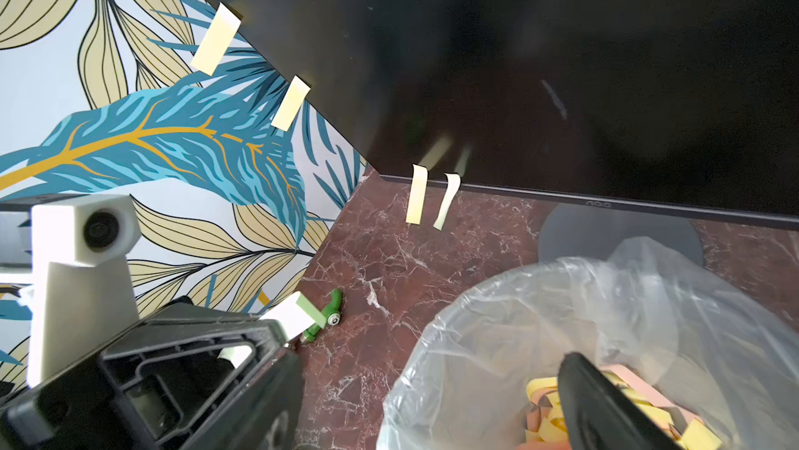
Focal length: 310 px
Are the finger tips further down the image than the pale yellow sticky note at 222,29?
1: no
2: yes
2

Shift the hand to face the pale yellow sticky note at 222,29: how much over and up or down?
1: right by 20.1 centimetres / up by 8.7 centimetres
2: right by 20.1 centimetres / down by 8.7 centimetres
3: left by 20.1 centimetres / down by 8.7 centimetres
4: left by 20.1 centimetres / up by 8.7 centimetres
4

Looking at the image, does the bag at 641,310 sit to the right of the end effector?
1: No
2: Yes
2

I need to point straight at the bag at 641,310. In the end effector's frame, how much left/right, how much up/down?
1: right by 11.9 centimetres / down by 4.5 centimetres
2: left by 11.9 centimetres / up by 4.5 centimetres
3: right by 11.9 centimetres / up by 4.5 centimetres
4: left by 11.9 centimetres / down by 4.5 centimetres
1

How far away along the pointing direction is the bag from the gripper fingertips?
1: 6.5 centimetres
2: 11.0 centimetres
1

